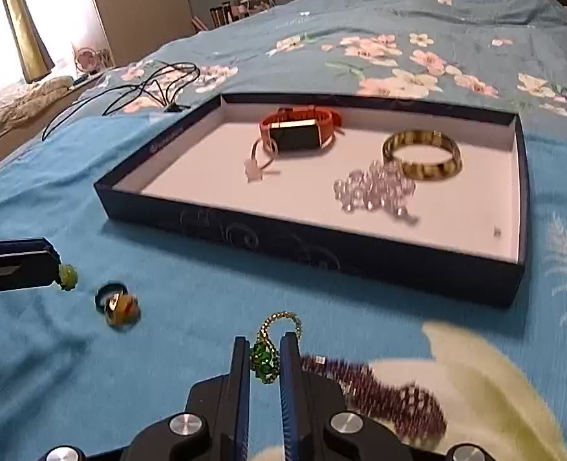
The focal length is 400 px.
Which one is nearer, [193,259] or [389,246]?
[389,246]

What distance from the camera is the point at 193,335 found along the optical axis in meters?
0.198

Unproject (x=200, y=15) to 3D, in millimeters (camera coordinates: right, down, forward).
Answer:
(-619, -1674, 2705)

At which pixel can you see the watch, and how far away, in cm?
(299, 130), 32.1 cm

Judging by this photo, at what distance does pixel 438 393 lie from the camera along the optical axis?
0.150 m

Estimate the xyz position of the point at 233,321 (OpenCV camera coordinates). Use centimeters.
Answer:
(-2.6, 4.7, 20.3)

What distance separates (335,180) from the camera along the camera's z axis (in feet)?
0.955

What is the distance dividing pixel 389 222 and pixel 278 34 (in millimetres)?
966

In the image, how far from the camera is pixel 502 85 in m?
0.655

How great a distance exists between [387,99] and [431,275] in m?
0.201

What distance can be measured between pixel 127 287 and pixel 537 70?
946mm

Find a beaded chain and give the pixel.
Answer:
(379, 396)

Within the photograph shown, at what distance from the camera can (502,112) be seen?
0.286 metres

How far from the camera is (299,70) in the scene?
2.118 ft

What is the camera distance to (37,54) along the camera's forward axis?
6.608 feet

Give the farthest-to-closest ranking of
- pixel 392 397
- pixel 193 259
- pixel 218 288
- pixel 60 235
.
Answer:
pixel 60 235 → pixel 193 259 → pixel 218 288 → pixel 392 397

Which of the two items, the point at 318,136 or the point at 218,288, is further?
the point at 318,136

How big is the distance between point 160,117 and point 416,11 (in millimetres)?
1051

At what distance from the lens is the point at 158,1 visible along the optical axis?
242.2 cm
